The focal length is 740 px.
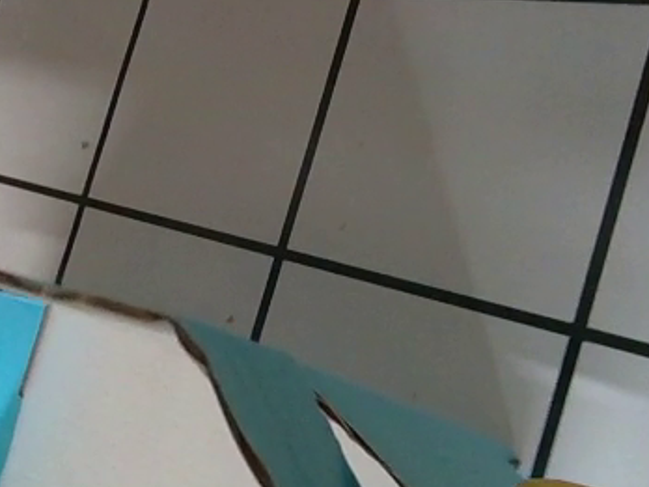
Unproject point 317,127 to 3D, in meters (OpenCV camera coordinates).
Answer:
(-0.003, -0.041, 0.267)

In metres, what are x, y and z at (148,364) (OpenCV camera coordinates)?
(-0.068, 0.047, 0.276)

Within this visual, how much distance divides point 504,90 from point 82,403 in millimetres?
195

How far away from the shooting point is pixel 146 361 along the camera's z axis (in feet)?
0.909

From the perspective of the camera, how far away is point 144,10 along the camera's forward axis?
1.026 feet

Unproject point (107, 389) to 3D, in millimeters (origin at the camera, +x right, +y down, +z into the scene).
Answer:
(-86, 58, 282)

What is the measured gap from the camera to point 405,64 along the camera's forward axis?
0.847ft

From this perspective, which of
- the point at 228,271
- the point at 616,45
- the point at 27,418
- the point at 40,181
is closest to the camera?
the point at 616,45

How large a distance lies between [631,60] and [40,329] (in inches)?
9.36

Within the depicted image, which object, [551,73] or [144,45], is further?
[144,45]

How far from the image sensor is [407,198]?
248 millimetres

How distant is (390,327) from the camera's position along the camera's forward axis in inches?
9.53

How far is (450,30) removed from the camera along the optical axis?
25.4 centimetres

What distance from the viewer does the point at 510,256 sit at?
232 millimetres

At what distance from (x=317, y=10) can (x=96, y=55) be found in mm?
108

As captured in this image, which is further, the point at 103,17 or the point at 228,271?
the point at 103,17

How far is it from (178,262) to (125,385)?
0.171 feet

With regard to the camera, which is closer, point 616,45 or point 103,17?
point 616,45

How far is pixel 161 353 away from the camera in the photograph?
274 mm

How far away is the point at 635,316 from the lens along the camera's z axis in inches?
8.48

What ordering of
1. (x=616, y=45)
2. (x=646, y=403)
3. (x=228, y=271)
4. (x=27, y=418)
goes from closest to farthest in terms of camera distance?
(x=646, y=403)
(x=616, y=45)
(x=228, y=271)
(x=27, y=418)

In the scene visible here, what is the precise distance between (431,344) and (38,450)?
0.169 meters

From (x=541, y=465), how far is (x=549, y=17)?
136mm
